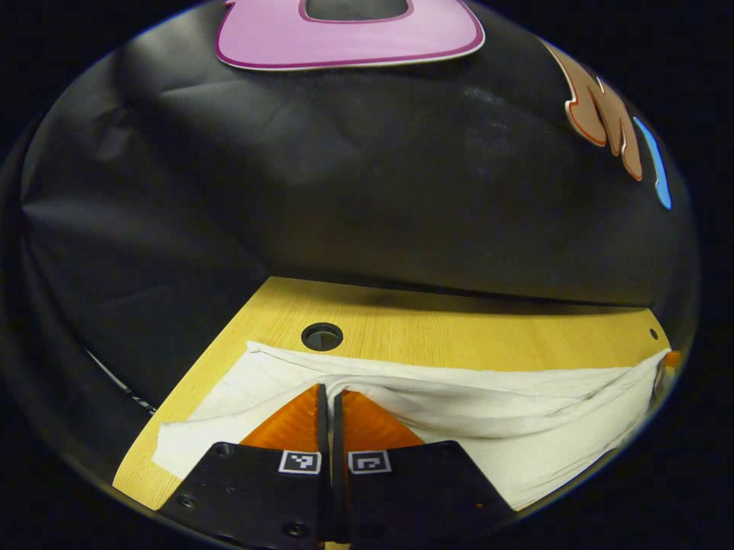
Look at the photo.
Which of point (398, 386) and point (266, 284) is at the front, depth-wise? point (398, 386)
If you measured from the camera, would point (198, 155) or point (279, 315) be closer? point (198, 155)
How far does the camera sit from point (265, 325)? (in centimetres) 27.6
